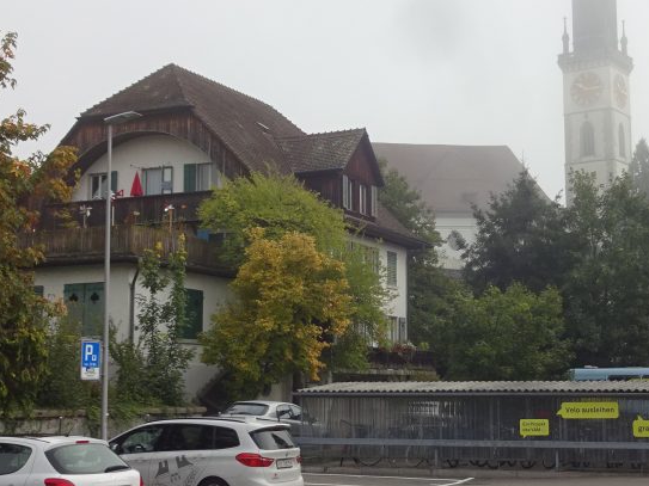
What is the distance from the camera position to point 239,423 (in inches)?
749

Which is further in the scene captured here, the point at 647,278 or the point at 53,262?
the point at 647,278

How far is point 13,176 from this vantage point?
53.8 feet

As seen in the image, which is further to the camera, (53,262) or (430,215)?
(430,215)

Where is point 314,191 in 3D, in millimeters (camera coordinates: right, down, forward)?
(-372, -2056, 45973)

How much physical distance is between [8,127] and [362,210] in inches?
1264

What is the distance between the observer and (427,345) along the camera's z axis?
4899 cm

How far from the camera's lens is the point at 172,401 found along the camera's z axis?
3339 cm

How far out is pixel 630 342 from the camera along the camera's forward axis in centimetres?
5437

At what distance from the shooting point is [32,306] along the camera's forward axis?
16.7m

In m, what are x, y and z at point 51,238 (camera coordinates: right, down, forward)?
(-8.60, -0.16, 37.02)

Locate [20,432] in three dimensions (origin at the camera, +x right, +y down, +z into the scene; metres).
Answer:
(-6.68, 4.19, 25.96)

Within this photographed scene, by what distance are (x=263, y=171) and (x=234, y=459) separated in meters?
27.1

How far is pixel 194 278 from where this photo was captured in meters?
38.2

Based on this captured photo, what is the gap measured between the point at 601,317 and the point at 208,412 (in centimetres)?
2595

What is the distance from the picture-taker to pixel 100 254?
35.8 meters

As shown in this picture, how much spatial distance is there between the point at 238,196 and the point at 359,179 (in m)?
10.5

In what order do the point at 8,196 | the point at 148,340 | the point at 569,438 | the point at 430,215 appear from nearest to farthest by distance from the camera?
the point at 8,196, the point at 569,438, the point at 148,340, the point at 430,215

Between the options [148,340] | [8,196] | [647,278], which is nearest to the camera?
[8,196]

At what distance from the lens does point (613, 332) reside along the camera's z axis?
54045 mm

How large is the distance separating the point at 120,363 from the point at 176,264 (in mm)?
3724

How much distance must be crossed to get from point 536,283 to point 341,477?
32.2m
